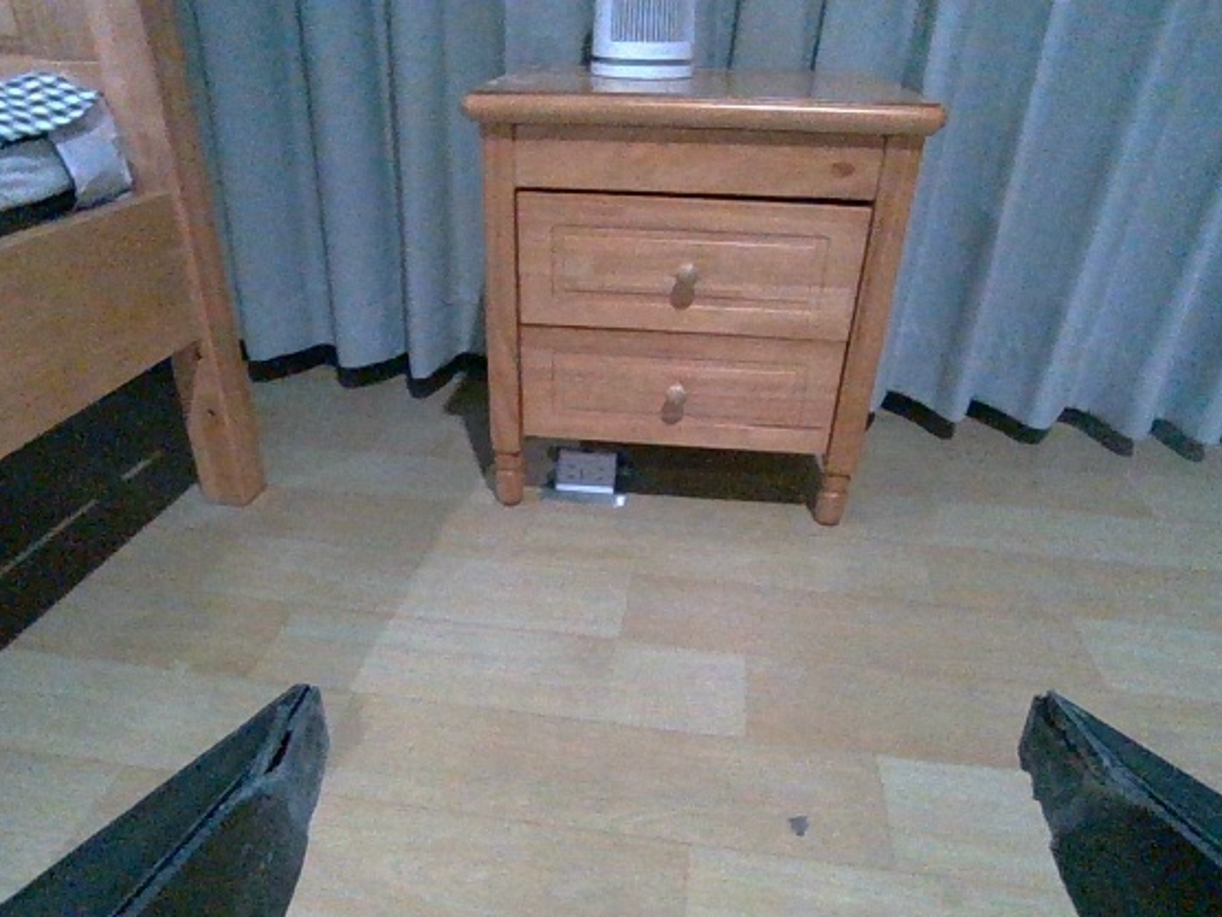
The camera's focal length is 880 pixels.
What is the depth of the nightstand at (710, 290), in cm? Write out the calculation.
Physical size ≈ 42.6 cm
Endpoints: (489, 277), (888, 302)
Size in the image = sqrt((888 - 489)^2 + (302 - 277)^2) = 400 px
Distance = focal length * physical size / size in the image = 880 * 42.6 / 400 = 93.7 cm
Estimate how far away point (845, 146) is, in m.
0.849
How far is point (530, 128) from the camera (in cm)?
86.9
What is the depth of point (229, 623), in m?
0.939
